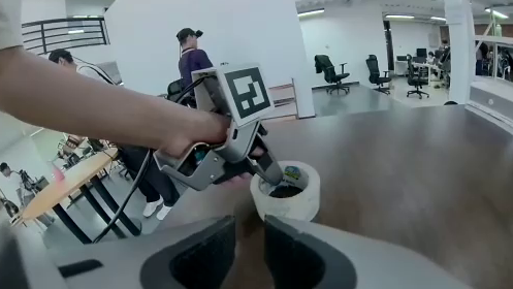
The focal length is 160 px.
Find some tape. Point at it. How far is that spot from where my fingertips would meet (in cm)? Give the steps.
Where the fingertips would meet: at (239, 214), depth ≈ 10.7 cm
Tape: at (301, 205), depth ≈ 20.6 cm
Forward = object depth - fingertip depth = 20.6 - 10.7 = 9.9 cm
Right of the fingertips ≈ 8.2 cm
Down from the fingertips ≈ 3.8 cm
Total distance = √(forward² + right² + down²) = √(9.9² + 8.2² + 3.8²) = 13.4 cm
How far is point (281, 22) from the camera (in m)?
1.928
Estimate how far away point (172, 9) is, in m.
2.065
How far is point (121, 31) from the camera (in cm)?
241.7
